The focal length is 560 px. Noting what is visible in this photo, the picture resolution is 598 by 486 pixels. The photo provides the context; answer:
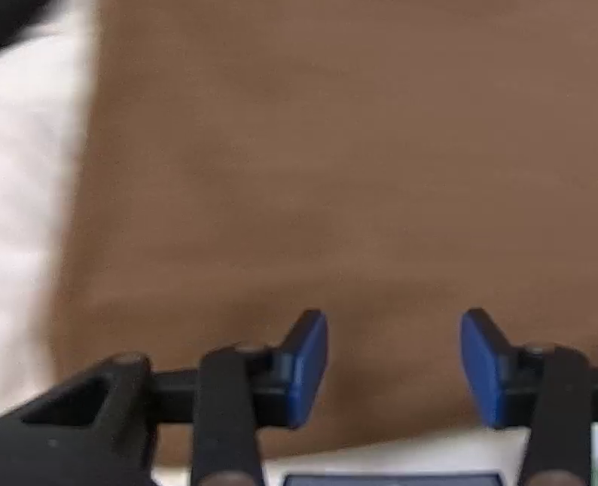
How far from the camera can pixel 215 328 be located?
16.7cm

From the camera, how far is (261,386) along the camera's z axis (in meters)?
0.098

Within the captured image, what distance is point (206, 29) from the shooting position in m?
0.234

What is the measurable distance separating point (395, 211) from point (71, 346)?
11.5 centimetres

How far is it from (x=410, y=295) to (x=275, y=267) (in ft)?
0.140

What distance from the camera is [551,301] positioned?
0.171m

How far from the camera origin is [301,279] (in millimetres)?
173

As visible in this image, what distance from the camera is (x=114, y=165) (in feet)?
0.652

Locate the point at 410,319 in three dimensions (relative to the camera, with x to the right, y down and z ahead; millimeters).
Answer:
(33, 23, 167)

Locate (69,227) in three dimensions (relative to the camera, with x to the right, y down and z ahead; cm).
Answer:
(-8.1, -0.4, 18.7)

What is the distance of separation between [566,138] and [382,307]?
109 mm

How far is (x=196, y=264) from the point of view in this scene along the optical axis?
177mm

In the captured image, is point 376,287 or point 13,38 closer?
point 376,287

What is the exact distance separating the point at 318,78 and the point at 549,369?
16.2cm

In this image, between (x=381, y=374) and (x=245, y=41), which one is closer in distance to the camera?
(x=381, y=374)

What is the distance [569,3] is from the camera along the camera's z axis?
0.253 meters

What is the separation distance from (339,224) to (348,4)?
0.120m

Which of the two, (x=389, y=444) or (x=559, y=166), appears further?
(x=559, y=166)

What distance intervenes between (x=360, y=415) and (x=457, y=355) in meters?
0.034

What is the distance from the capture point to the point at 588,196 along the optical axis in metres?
0.193

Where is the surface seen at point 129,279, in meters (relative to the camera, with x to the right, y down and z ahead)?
(-0.055, 0.012, 0.176)
